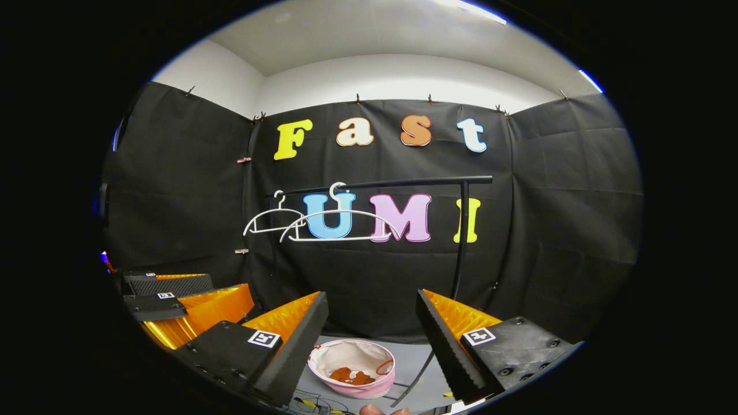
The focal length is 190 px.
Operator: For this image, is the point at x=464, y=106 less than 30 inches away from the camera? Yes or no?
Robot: No
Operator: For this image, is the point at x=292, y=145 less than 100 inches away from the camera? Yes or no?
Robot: Yes
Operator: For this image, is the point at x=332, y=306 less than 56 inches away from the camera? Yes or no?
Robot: Yes
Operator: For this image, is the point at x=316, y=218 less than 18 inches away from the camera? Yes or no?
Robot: No
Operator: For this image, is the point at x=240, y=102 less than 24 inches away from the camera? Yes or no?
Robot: No
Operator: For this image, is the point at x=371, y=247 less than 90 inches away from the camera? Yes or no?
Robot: Yes
